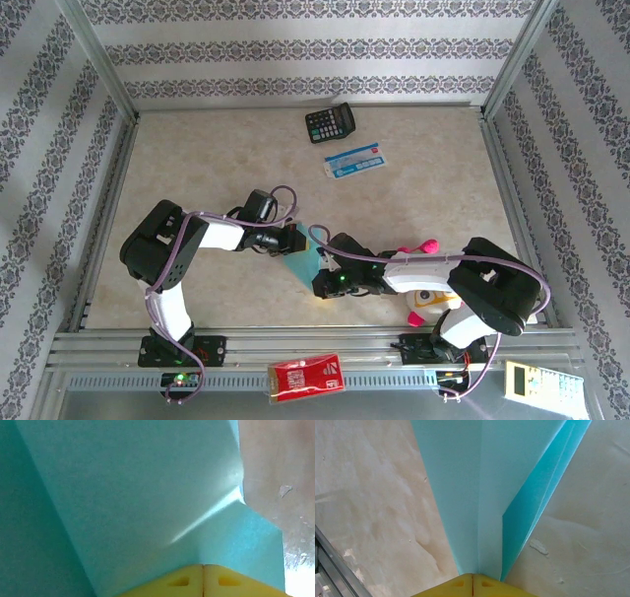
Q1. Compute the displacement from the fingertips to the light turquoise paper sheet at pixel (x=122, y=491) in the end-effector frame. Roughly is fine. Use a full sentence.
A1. Reaching the light turquoise paper sheet at pixel (x=122, y=491) means the fingers travel 17 millimetres to the left, 36 millimetres up and 9 millimetres back.

